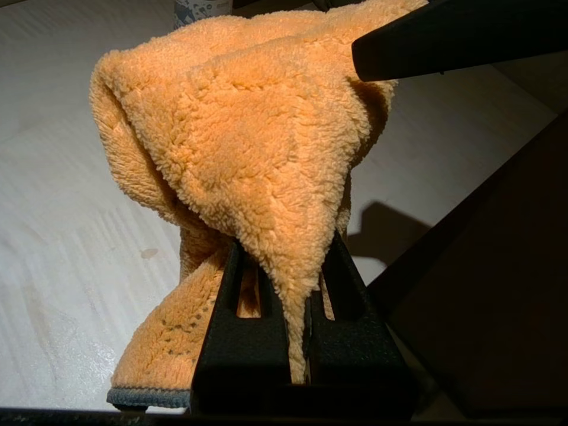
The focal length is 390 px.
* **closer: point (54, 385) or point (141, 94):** point (141, 94)
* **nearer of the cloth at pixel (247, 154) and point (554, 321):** cloth at pixel (247, 154)
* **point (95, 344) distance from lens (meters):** 0.289
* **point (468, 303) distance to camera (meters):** 0.849
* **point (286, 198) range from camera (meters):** 0.093
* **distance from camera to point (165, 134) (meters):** 0.102
